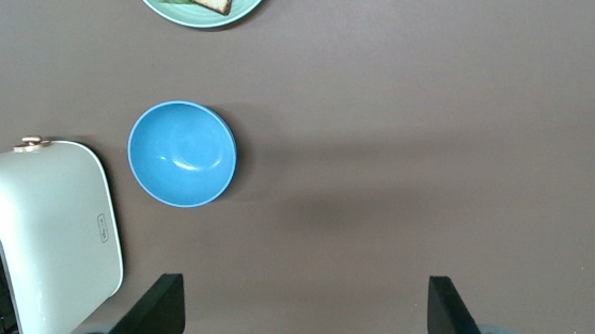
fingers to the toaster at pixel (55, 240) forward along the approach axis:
28.0 cm.
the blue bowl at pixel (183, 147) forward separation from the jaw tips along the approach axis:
38.4 cm.
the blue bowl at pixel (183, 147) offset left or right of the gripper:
19.1 cm left.
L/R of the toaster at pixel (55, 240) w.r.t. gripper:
Left.
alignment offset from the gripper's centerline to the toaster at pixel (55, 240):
29.8 cm left, then 8.6 cm down.
